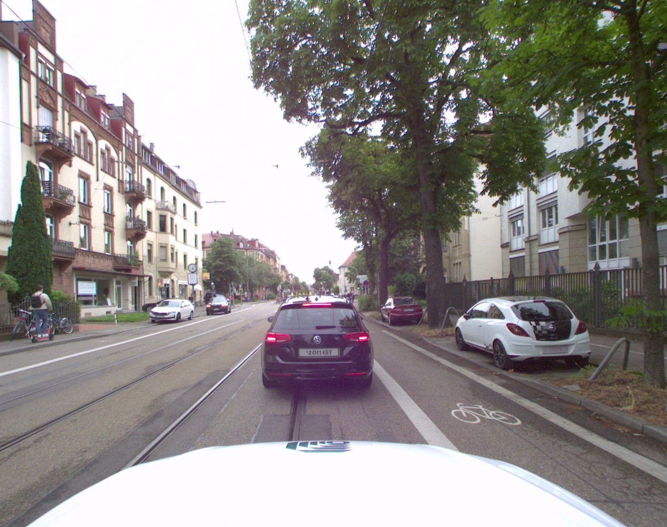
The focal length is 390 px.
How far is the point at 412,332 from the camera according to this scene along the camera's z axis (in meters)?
14.8

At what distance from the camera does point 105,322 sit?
77.2ft

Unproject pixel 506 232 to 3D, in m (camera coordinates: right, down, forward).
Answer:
(12.95, -2.23, 30.46)

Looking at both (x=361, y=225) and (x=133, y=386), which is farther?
(x=361, y=225)

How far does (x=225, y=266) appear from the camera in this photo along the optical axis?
75.4 metres

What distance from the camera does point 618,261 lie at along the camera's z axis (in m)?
20.4

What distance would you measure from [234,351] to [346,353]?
566 centimetres

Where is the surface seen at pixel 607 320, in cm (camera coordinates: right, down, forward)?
(384, 81, 567)

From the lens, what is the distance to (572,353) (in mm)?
7739

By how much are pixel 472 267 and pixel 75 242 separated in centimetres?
3404

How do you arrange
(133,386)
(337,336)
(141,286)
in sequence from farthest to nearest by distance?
1. (141,286)
2. (133,386)
3. (337,336)

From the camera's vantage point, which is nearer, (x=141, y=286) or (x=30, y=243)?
(x=30, y=243)

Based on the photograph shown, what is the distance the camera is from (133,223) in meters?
37.2

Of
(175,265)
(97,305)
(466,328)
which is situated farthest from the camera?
(175,265)

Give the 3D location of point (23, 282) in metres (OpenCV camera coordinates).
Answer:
(-12.98, 0.80, 15.59)

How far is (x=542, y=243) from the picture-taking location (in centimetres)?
2614

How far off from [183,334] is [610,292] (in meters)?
18.9

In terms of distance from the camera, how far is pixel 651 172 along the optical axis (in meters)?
5.81

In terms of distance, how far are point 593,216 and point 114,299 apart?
35.2 m

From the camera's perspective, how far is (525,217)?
2780 centimetres

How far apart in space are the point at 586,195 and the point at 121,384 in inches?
320

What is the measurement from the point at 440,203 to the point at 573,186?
932 centimetres
